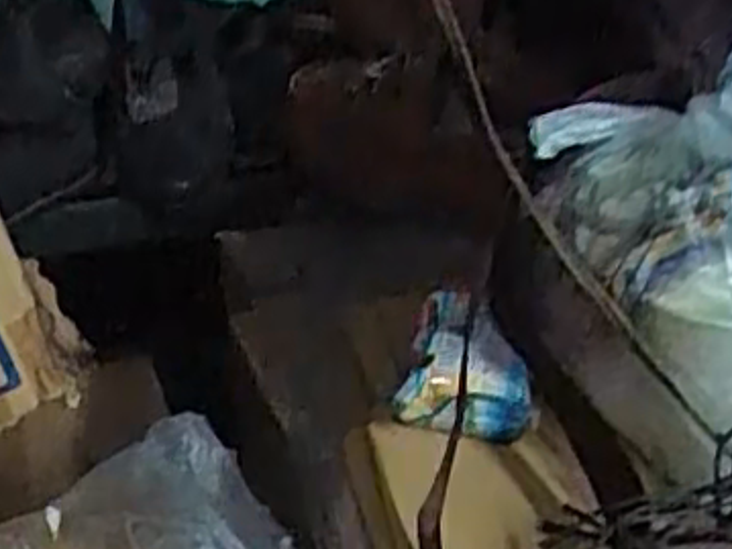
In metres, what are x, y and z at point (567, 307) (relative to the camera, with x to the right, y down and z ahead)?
(0.076, 0.013, 0.479)

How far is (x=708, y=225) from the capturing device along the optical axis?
17.35 inches

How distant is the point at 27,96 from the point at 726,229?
0.46 meters

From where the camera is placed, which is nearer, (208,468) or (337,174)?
(208,468)

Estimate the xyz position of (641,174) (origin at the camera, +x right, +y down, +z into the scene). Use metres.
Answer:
(0.097, -0.035, 0.450)

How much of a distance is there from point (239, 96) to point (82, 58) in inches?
4.27

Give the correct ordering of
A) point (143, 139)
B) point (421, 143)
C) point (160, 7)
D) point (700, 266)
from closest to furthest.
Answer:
point (700, 266), point (421, 143), point (143, 139), point (160, 7)

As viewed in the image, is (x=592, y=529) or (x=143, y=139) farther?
(x=143, y=139)

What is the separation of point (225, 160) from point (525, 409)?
379mm

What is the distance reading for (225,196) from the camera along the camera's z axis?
0.81 metres

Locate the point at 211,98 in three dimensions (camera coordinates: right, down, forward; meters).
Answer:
(-0.109, -0.123, 0.881)

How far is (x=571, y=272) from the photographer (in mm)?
473

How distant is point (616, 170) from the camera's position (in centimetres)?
46.1

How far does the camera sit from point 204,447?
1.622ft

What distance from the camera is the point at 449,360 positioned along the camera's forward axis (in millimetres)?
511

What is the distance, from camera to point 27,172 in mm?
775

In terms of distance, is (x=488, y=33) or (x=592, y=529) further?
(x=488, y=33)

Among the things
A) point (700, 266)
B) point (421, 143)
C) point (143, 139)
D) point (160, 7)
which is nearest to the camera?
point (700, 266)

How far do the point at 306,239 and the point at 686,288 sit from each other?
0.39 metres

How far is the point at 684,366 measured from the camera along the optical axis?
45.6 centimetres

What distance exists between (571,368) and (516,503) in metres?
0.06

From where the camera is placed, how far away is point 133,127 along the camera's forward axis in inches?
32.87

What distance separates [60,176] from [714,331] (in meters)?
0.47
